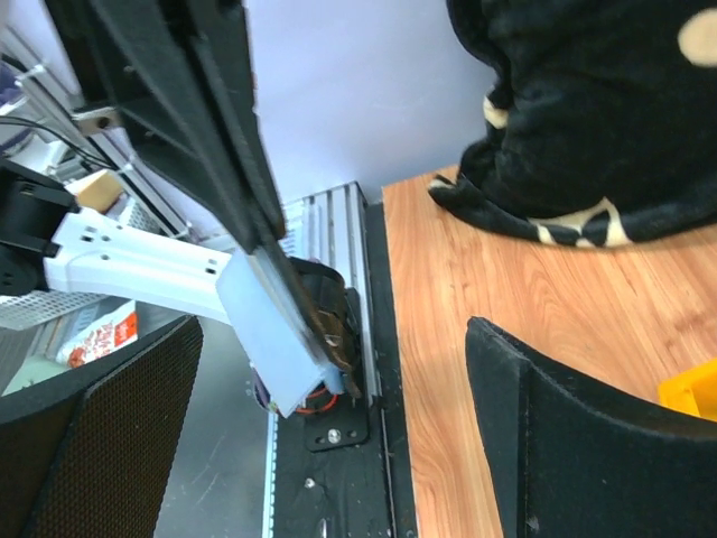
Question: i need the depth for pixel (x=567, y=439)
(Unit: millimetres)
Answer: 81 mm

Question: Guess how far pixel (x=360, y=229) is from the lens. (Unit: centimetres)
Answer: 69 cm

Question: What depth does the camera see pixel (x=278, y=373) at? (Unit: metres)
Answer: 0.19 m

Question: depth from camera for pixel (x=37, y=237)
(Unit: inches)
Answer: 15 in

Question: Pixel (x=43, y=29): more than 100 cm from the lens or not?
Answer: No

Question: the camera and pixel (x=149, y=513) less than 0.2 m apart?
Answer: Yes

